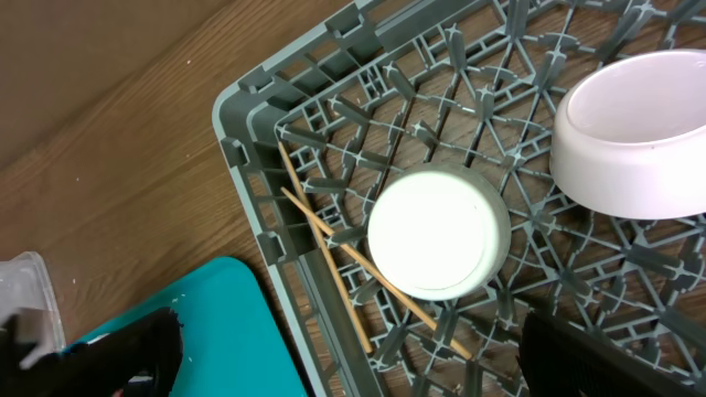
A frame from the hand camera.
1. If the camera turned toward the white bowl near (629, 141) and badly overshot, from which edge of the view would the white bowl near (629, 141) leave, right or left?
left
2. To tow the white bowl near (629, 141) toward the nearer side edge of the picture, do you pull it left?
no
